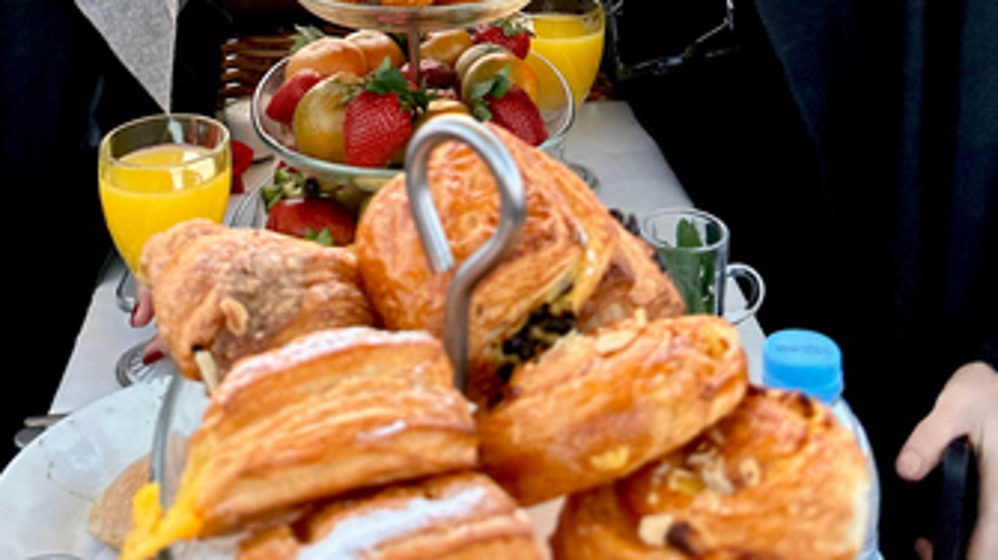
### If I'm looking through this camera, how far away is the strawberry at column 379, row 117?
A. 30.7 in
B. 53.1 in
A. 30.7 in

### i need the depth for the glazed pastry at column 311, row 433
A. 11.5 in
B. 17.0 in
B. 17.0 in

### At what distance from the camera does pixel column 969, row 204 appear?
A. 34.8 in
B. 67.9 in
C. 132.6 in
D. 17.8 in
A. 34.8 in

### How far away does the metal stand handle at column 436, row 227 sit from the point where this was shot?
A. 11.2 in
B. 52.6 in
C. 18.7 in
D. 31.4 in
C. 18.7 in

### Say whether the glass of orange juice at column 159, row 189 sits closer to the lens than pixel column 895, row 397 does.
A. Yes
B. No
A. Yes

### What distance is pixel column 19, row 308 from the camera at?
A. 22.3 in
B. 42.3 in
B. 42.3 in

